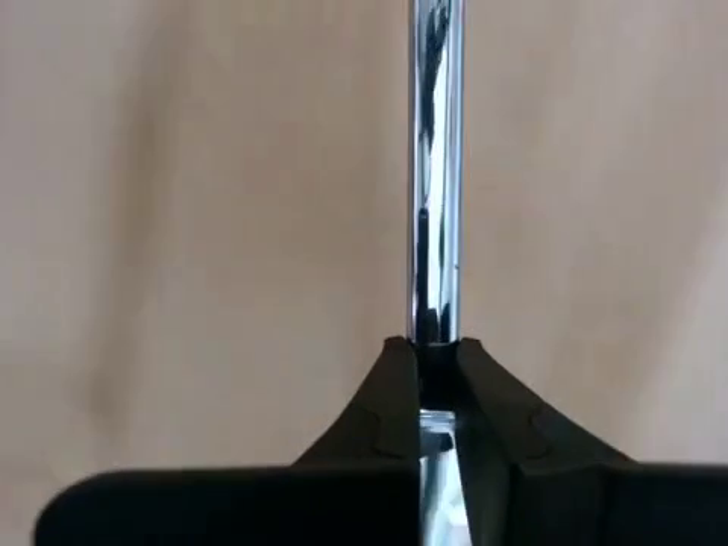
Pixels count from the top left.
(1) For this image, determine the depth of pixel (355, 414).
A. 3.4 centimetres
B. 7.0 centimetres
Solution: B
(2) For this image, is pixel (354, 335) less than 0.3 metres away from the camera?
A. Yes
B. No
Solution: A
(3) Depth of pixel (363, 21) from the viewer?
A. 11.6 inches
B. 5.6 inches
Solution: B
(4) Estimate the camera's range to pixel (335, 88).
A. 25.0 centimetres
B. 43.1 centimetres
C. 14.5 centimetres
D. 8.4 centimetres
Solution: C
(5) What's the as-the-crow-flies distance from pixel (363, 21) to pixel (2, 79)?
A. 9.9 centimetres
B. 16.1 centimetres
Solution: A
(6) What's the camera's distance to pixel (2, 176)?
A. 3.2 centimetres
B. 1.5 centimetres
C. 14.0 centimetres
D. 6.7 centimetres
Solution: C
